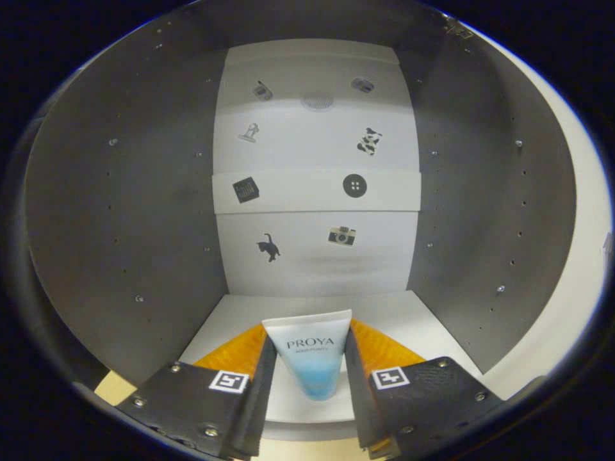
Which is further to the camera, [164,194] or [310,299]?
[310,299]

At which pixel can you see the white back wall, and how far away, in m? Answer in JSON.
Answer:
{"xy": [315, 262], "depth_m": 0.359}

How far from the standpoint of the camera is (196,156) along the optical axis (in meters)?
0.258

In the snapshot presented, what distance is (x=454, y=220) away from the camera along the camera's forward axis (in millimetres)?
236

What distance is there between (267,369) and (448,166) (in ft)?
1.083

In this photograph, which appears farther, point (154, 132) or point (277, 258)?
point (277, 258)

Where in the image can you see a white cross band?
[293,192]

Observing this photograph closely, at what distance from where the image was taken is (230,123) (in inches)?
12.40

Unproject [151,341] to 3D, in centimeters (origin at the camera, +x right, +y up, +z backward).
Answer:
(-15.6, -12.4, -13.5)

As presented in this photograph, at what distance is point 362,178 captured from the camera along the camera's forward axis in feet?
1.088

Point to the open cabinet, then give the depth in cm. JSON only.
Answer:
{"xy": [408, 317], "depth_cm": 25.4}

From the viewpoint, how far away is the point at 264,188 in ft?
1.104

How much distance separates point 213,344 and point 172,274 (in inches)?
4.39

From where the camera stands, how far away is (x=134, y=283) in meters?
0.137

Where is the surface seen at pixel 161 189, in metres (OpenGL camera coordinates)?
(-0.160, 0.054, -0.186)

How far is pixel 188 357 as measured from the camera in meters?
0.173

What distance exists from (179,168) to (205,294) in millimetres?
204

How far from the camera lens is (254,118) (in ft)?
1.037

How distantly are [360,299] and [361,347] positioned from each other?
0.237 metres

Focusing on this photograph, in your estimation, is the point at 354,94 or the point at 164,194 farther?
the point at 354,94
